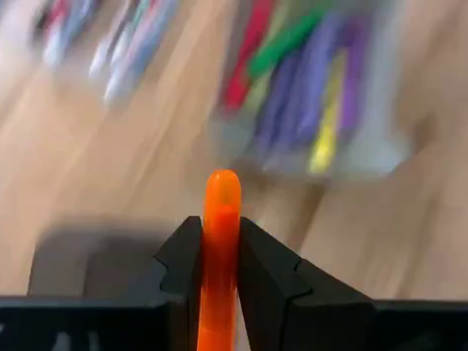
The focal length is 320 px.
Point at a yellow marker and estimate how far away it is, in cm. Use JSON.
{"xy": [324, 147], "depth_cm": 30.0}
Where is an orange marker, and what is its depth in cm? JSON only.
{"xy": [222, 202], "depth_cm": 9.1}
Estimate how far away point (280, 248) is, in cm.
8.1
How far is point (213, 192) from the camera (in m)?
0.093
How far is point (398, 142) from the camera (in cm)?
31.6
